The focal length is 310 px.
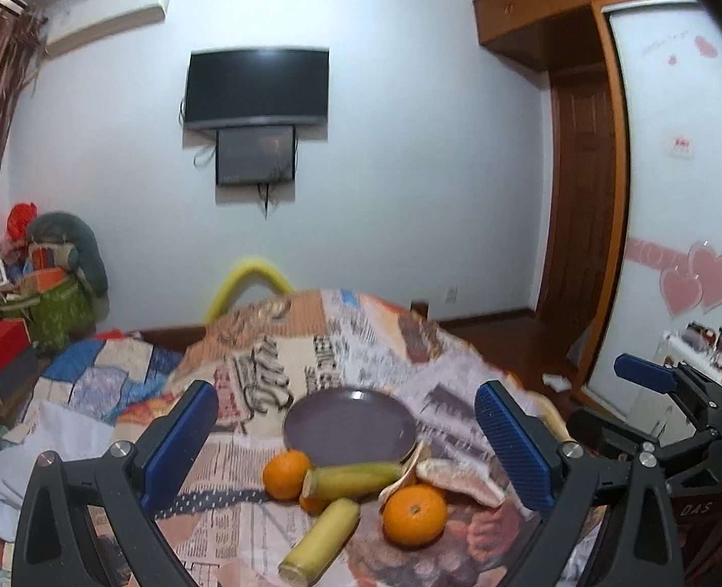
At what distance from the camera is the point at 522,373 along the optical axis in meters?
1.584

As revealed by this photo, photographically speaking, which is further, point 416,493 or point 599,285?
point 599,285

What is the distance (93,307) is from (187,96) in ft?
4.187

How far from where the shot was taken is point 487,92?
1.666 metres

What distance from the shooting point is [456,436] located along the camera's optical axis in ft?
1.353

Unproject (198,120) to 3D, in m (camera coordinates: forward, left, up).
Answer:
(1.186, 0.772, 0.836)

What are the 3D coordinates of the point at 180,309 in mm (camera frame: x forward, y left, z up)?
(1509, 989, -87)

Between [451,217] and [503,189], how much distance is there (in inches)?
19.73

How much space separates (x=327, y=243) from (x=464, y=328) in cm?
117.7

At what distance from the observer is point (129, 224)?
1.277 meters

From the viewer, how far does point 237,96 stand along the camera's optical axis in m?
1.205

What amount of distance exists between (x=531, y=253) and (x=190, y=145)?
96.38 inches

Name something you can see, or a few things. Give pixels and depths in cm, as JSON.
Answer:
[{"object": "door", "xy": [583, 196], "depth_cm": 170.2}, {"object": "empty purple plate", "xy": [350, 427], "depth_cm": 43.8}]

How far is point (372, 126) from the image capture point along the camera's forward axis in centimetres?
154.0

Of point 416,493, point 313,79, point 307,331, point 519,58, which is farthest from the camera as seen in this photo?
point 519,58

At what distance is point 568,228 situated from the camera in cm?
188.1

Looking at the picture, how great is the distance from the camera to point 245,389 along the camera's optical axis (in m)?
0.514

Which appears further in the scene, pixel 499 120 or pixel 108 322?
pixel 499 120
